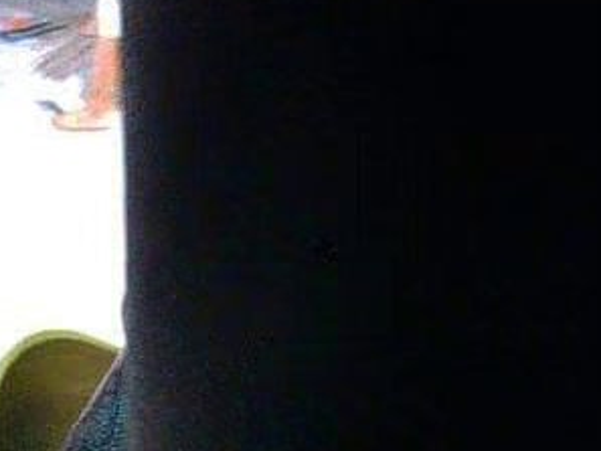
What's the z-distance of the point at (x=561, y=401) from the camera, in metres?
0.06
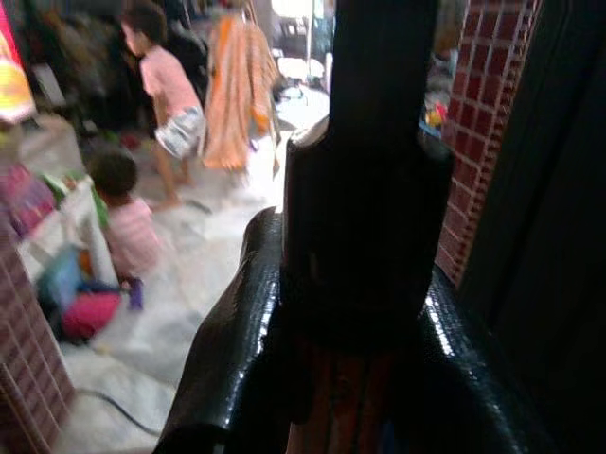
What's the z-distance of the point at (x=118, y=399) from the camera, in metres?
0.97
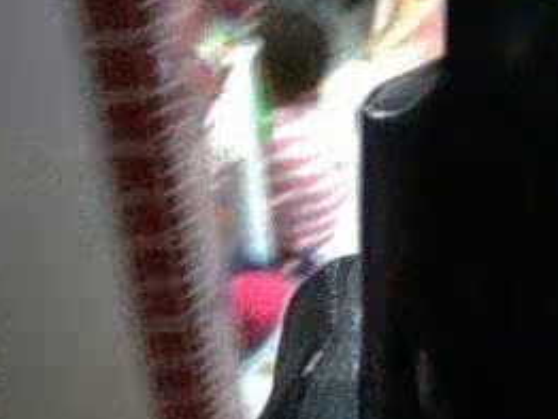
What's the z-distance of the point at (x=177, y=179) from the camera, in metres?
0.83
